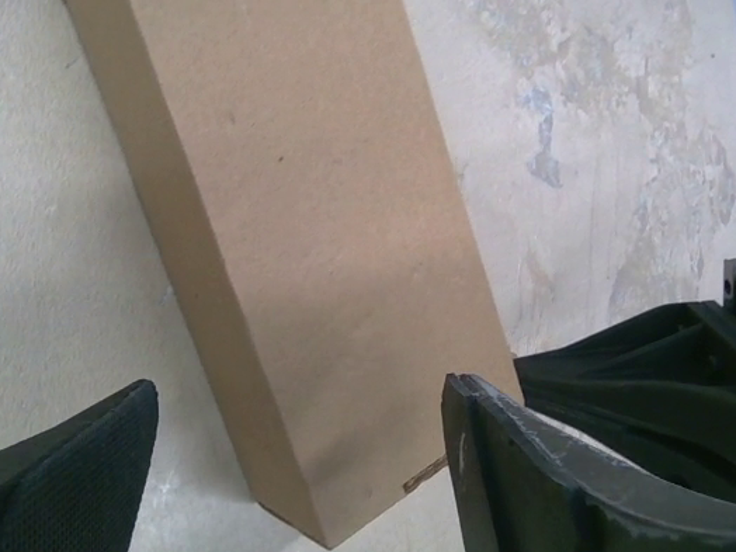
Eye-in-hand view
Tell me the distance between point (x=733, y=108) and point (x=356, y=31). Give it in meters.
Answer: ~0.48 m.
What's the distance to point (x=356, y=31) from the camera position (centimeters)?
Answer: ~19 cm.
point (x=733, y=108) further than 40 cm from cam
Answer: Yes.
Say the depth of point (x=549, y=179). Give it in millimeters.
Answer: ~350 mm.
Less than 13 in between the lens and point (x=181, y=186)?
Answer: Yes.
